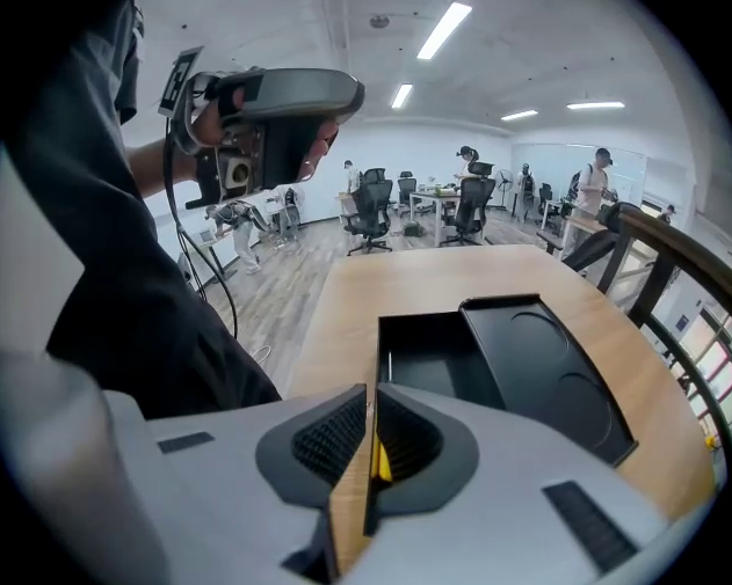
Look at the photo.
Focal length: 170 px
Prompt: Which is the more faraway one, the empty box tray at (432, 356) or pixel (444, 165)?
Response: Pixel (444, 165).

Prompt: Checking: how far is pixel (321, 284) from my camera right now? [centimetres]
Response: Around 208.5cm.

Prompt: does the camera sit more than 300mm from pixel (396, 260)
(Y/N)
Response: Y.

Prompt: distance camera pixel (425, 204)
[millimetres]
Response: Around 4512mm.

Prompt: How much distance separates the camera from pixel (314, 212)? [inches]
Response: Around 197.3in.

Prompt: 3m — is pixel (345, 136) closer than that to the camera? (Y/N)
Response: N.

